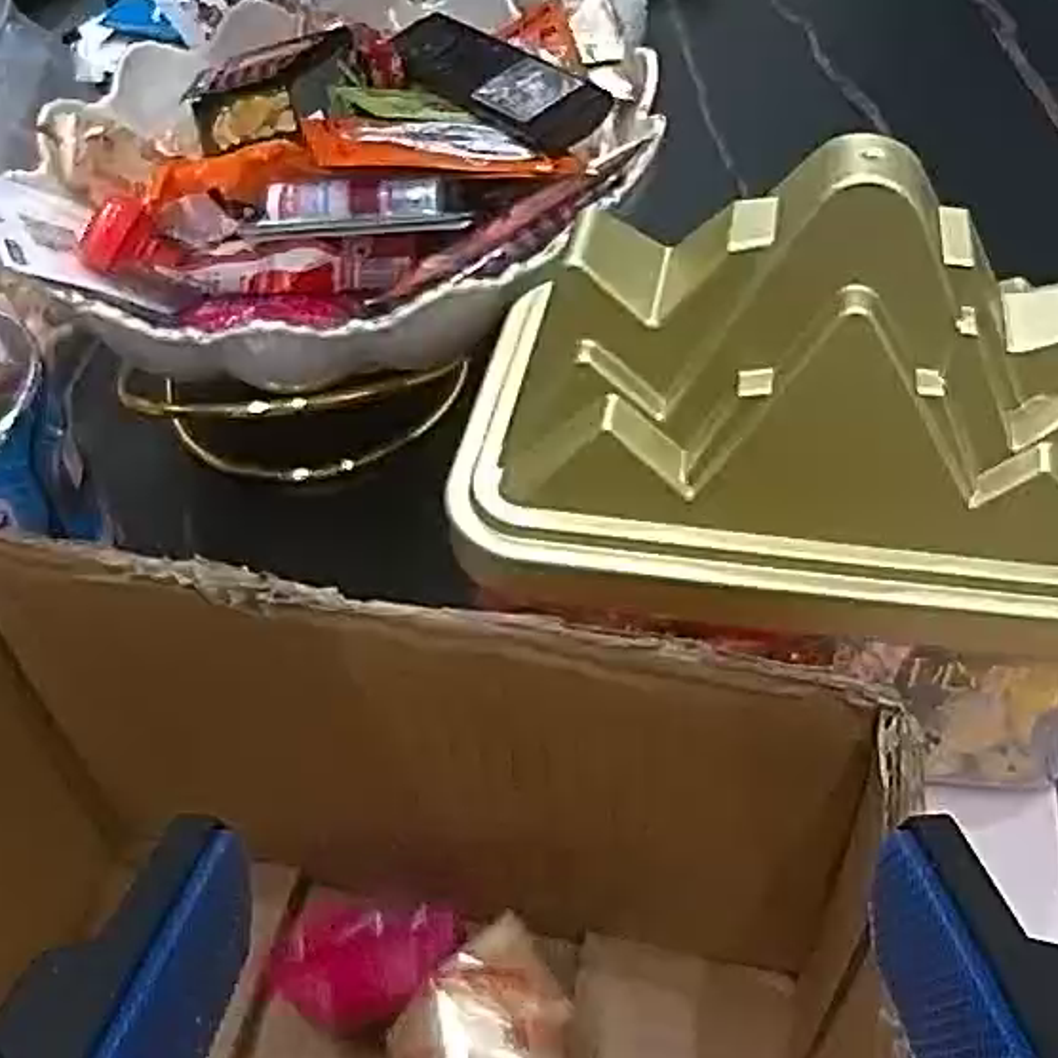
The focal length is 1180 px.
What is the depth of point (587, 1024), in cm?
31.1
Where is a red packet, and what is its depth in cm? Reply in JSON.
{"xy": [356, 961], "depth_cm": 30.1}
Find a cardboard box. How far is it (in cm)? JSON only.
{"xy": [356, 710], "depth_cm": 26.3}
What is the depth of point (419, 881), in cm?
32.4
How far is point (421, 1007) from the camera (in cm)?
28.5
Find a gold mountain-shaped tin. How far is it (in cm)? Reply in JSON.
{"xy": [822, 425], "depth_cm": 28.9}
